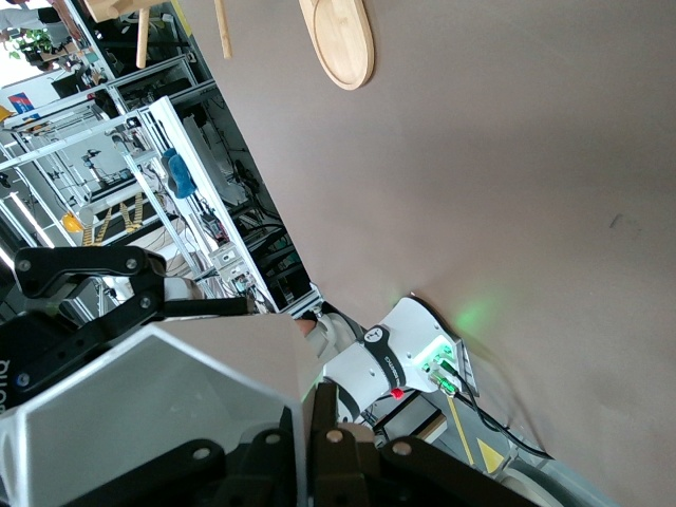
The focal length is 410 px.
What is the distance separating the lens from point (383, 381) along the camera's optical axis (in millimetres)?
766

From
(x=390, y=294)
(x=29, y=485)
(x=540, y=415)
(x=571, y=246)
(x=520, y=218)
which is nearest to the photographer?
(x=29, y=485)

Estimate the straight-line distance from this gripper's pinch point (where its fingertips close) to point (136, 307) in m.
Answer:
0.117

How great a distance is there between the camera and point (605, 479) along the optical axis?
2.084 ft

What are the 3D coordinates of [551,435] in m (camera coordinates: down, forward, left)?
(0.311, 0.699, -0.364)

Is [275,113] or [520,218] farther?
[275,113]

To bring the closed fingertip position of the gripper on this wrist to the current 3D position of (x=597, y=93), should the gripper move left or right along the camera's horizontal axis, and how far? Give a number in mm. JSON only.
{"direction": "right", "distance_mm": 232}

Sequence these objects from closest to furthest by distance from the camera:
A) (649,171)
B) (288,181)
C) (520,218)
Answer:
(649,171)
(520,218)
(288,181)

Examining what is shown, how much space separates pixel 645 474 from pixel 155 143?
3070 mm

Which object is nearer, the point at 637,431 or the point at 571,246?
the point at 571,246

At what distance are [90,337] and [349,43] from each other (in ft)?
1.717

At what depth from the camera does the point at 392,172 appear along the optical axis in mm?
682

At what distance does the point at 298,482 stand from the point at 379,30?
0.551m

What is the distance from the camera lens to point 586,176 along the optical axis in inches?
15.64

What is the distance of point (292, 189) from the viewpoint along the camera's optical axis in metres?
1.144

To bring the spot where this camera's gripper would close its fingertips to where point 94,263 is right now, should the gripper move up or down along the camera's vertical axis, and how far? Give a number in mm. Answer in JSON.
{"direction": "up", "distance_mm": 55}

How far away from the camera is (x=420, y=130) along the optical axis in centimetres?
56.6

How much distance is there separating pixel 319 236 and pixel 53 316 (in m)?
0.951

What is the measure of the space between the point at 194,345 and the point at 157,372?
0.069 feet

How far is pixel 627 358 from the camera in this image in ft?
1.549

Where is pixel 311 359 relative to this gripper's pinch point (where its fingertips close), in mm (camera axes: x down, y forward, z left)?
(-18, 0, 1)

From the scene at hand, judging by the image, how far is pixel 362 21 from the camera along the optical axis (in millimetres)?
536

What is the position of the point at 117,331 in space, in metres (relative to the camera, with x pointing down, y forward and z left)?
(0.040, 0.213, 0.117)

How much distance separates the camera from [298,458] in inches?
4.66

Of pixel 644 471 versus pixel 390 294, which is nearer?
pixel 644 471

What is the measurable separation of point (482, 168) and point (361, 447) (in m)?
0.456

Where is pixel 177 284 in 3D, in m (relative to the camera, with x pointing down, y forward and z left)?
(0.017, 0.229, 0.091)
